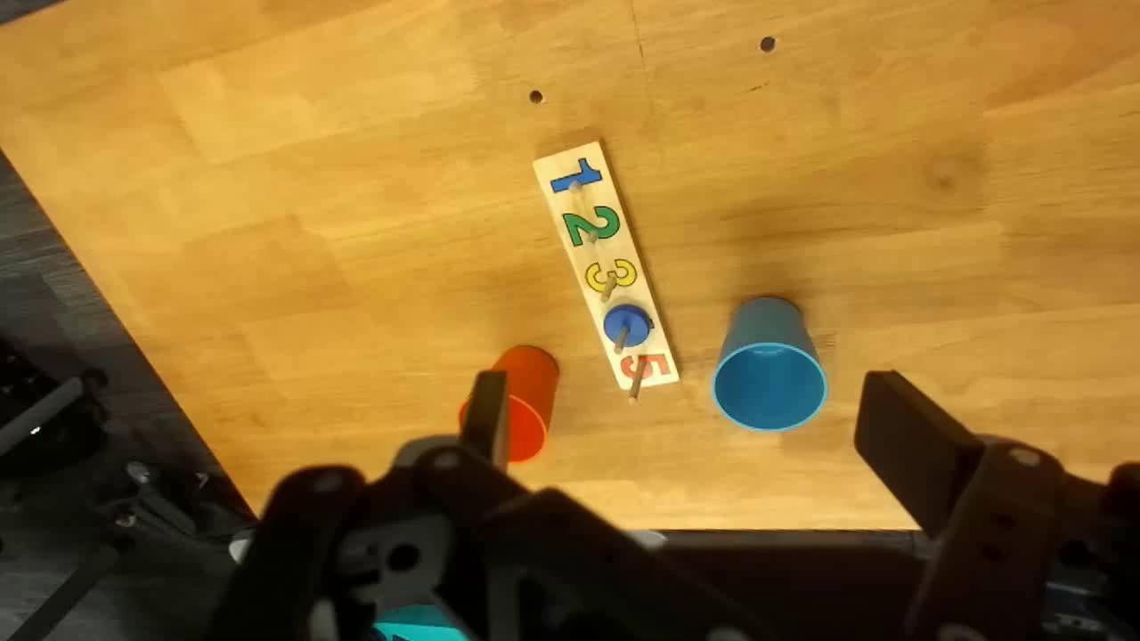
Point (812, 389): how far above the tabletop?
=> ~6.3 cm.
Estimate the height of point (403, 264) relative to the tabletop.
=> ~0.0 cm.
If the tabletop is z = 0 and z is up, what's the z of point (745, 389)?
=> ~4.8 cm.
